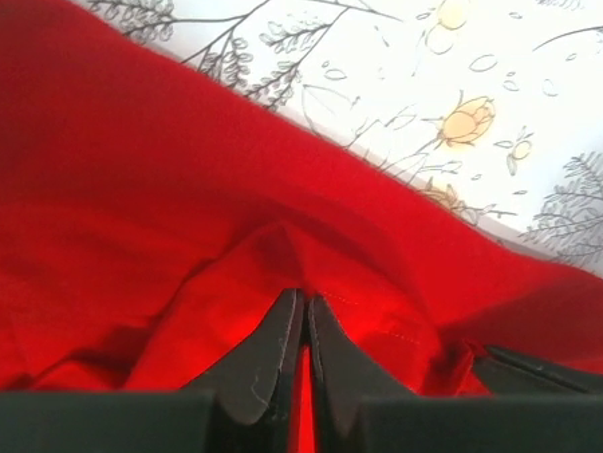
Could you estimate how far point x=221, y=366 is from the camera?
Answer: Its depth is about 9.0cm.
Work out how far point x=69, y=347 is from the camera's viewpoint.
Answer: Somewhere near 17.2cm.
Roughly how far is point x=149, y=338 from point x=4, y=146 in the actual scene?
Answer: I'd say 8.0cm.
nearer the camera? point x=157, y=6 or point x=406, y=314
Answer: Point x=157, y=6 sits closer.
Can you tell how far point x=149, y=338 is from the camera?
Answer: The camera is 17.6cm from point x=149, y=338.
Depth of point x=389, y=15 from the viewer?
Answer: 14.2cm from the camera.
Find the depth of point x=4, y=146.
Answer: The camera is 12.2cm from point x=4, y=146.
